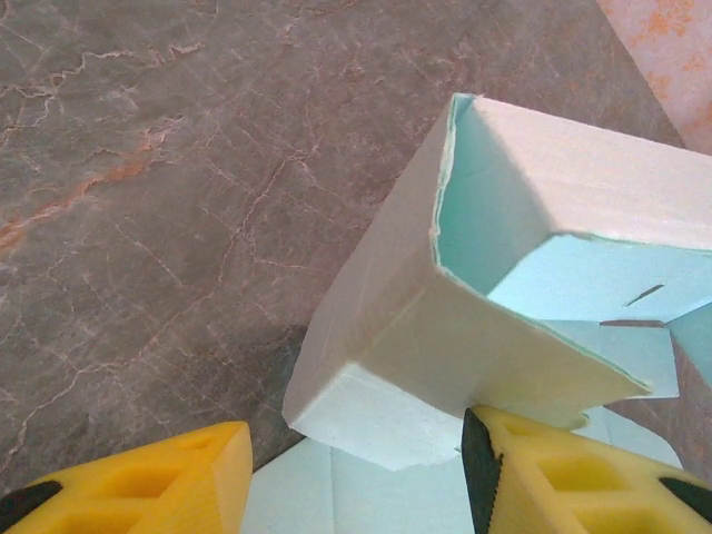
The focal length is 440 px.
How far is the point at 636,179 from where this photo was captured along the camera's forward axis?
8.6 cm

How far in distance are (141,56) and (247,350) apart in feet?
0.415

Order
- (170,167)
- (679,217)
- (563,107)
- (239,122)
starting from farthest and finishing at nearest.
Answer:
(563,107), (239,122), (170,167), (679,217)

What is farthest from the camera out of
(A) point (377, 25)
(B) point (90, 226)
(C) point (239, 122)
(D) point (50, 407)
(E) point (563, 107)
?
(E) point (563, 107)

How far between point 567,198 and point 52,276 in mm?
142

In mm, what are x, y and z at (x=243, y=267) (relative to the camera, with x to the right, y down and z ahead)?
(-41, 0, 167)

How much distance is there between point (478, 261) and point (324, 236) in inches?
4.64

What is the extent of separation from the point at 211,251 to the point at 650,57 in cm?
67.8

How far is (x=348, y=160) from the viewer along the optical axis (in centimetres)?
21.6

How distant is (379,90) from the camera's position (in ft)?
0.812

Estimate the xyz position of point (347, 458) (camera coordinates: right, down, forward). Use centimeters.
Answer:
(-0.1, 7.1, 16.2)

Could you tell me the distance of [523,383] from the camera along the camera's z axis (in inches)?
3.15

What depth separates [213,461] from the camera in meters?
0.073

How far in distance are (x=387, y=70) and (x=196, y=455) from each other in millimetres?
241

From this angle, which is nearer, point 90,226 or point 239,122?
point 90,226

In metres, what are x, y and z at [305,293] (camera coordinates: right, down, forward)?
(-0.018, 0.010, 0.177)

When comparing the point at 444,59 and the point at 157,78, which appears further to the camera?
the point at 444,59

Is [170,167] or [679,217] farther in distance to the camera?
[170,167]

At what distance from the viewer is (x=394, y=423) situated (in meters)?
0.111

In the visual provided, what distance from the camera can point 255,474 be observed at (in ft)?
0.471

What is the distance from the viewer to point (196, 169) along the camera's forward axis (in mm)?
171

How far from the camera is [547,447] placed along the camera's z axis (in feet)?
0.230

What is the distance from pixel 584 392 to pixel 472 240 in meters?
0.034
